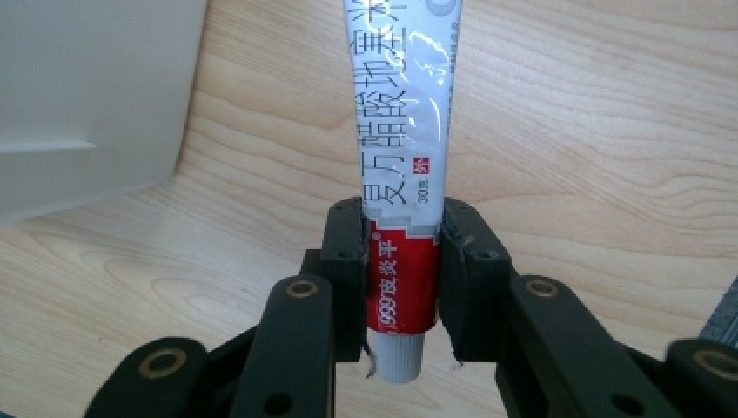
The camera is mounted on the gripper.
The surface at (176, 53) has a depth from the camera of 0.162 m.
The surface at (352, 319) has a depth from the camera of 0.080 m.
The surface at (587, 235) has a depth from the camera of 0.183 m.
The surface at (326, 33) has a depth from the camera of 0.177 m.
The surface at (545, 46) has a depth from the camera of 0.169 m.
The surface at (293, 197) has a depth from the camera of 0.194 m.
